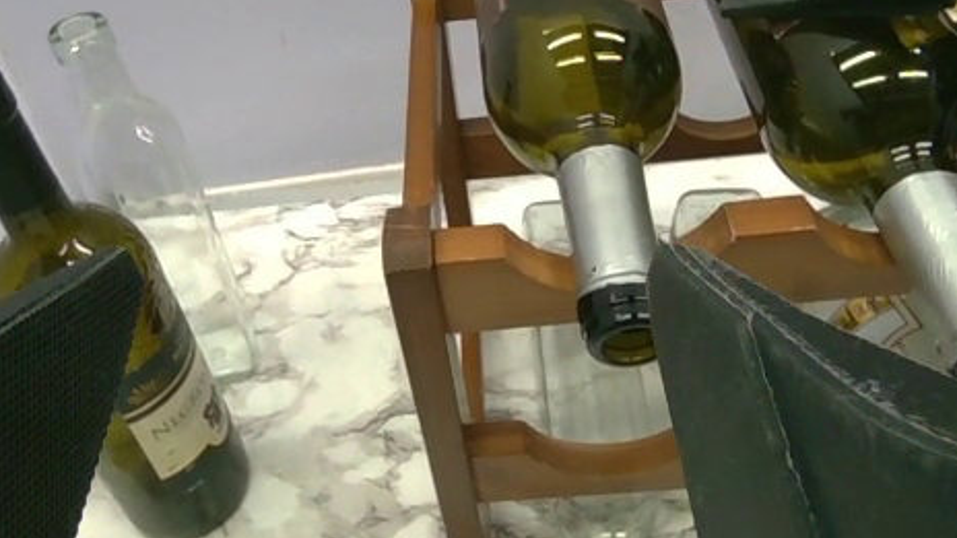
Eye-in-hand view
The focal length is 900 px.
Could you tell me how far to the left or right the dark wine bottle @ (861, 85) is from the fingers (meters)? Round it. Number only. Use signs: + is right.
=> 0.14
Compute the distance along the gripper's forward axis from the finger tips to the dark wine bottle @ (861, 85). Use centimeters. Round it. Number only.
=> 12
